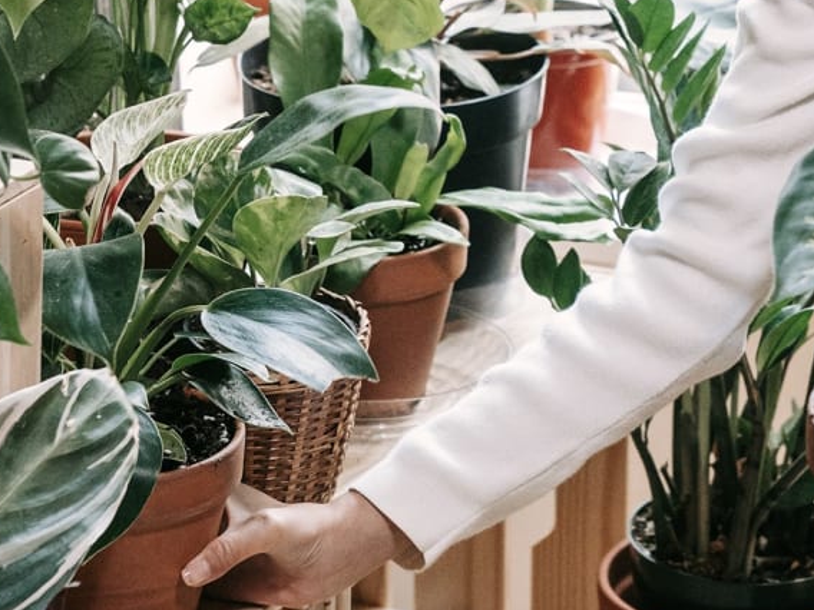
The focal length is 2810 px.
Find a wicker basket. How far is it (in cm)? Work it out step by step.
Location: (307, 434)
Opposite edges: (275, 497), (361, 307)
Apparent size = sqrt((361 - 275)^2 + (497 - 307)^2) = 209 px
True size: about 13.5 cm
Distance from the camera = focal length * true size / apparent size = 2810 * 13.5 / 209 = 181.5 cm
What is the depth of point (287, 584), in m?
1.711
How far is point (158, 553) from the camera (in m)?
1.639
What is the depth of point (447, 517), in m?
1.698
